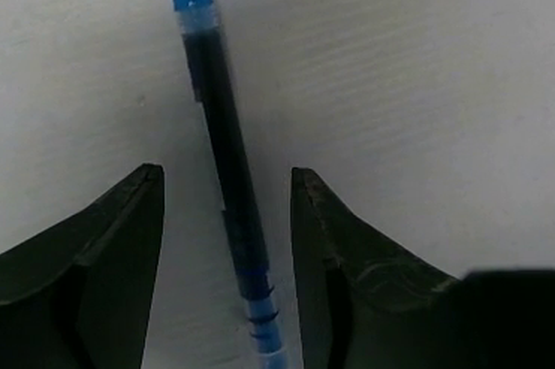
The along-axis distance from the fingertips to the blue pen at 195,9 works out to 2.9 cm.
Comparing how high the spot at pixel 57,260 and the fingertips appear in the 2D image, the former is lower.
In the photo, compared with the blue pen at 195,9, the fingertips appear lower.
